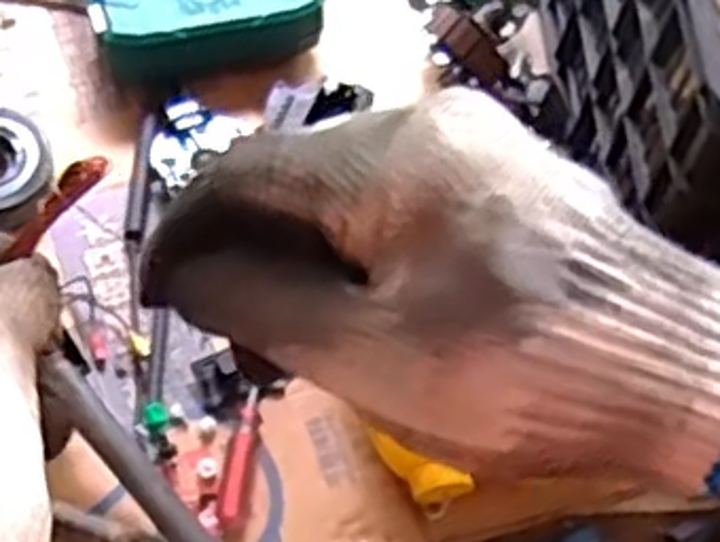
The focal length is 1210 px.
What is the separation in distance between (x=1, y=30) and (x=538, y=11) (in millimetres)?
488

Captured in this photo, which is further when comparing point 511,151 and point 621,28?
point 621,28

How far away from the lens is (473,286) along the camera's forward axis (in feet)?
0.843

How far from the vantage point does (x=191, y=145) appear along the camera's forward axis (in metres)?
1.002

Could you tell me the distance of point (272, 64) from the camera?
106.0 centimetres

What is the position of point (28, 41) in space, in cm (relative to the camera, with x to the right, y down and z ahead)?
(-29.4, -20.5, 106.6)

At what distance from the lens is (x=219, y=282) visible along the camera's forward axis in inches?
11.27

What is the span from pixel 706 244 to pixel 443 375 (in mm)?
591

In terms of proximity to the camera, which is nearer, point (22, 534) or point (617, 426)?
point (22, 534)

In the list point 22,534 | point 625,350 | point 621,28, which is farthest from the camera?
point 621,28

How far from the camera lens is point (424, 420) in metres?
0.269

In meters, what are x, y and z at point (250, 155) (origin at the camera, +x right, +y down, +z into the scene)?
(-0.025, -0.027, 0.280)

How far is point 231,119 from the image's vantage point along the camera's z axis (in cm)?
101.0

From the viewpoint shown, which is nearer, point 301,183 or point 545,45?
point 301,183

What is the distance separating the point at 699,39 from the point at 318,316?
0.553 meters

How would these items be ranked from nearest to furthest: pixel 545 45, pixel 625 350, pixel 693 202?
1. pixel 625 350
2. pixel 693 202
3. pixel 545 45

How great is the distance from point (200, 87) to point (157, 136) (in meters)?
0.073

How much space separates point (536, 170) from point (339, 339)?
57mm

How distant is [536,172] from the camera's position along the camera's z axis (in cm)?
27.3

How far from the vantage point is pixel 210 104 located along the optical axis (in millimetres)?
1034

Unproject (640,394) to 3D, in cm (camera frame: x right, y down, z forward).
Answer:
(5.9, 2.6, 26.3)

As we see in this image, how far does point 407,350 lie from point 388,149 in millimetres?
44

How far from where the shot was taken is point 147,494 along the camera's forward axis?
80.0 cm
